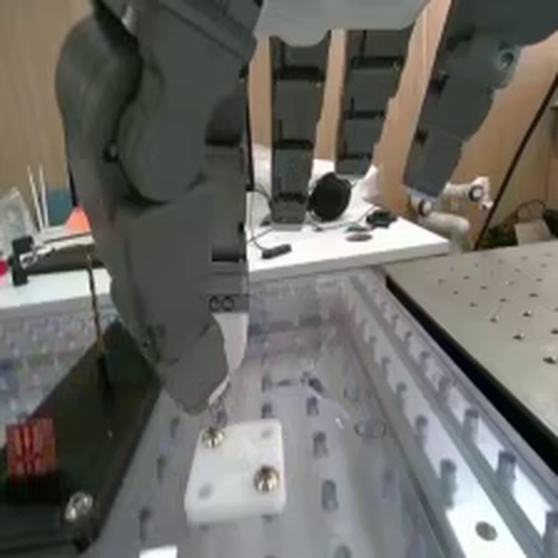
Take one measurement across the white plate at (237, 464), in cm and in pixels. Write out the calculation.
True size ~ 5.7 cm
Endpoints: (193, 464), (282, 464)
Apparent size = 282 - 193 = 89 px
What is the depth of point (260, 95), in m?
2.523
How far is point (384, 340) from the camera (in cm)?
33.2
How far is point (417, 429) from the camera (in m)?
0.220
